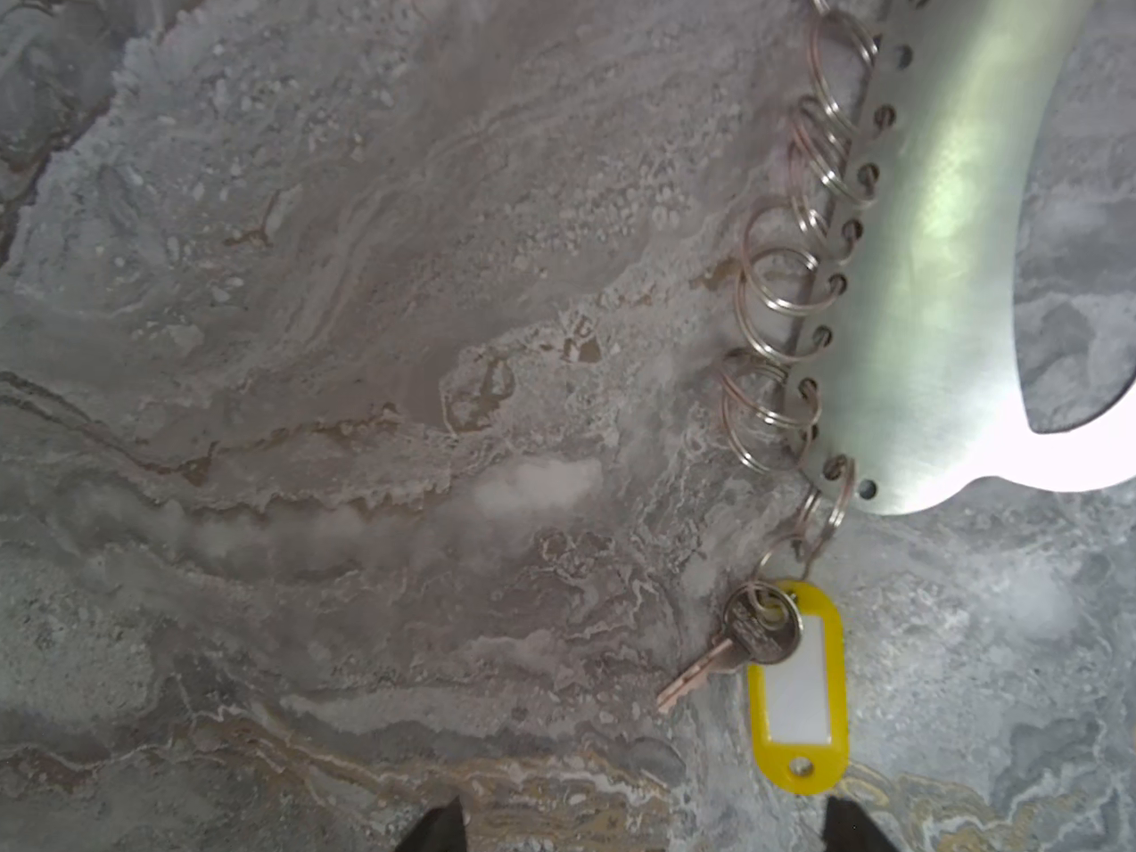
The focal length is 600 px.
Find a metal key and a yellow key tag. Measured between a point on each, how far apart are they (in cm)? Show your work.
Metal key: at (761, 641), depth ≈ 13.8 cm
Yellow key tag: at (797, 692), depth ≈ 13.9 cm
Difference in the image plane ≈ 1.4 cm
Depth difference = 13.9 - 13.8 = 0.1 cm
Total distance = √(difference in the image plane² + depth difference²) = √(1.4² + 0.1²) = 1.4 cm
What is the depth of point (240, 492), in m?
0.165
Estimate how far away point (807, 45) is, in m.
0.121
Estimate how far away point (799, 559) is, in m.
0.137
